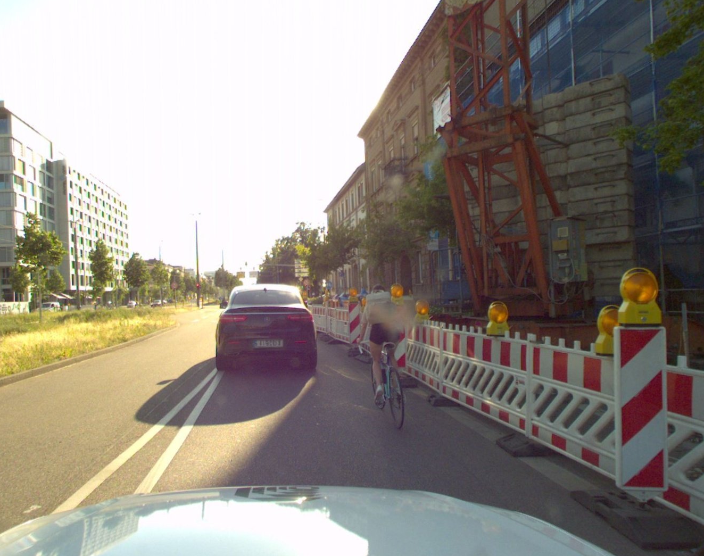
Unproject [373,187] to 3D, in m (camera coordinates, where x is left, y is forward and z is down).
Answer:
(-1.38, 43.76, -7.39)

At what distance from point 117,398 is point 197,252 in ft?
199

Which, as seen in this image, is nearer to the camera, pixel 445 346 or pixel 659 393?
pixel 659 393

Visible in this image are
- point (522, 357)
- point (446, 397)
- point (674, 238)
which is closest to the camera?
point (522, 357)

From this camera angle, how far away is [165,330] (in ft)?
66.3

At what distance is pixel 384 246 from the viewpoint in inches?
1062

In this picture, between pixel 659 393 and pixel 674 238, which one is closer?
pixel 659 393

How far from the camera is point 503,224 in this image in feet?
32.6

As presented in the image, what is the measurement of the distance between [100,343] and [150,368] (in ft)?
17.5

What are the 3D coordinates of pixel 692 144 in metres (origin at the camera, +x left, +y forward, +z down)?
(-3.93, 6.92, -1.55)

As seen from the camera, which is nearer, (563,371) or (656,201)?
(563,371)

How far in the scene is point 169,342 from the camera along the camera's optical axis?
16240 mm

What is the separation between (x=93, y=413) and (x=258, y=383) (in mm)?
3034

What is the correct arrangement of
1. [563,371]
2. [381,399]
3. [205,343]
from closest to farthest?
[563,371] → [381,399] → [205,343]

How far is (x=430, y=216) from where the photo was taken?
56.5 feet

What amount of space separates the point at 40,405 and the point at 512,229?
8.27 meters

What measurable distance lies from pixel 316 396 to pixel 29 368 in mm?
6142

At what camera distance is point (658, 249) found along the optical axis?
14.1 m

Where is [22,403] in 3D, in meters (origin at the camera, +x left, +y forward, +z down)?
(4.80, 6.78, 1.79)

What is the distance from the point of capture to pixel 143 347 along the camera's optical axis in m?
14.8

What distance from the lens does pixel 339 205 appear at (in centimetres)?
5967

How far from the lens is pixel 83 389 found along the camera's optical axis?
304 inches

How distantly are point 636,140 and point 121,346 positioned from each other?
12999 millimetres
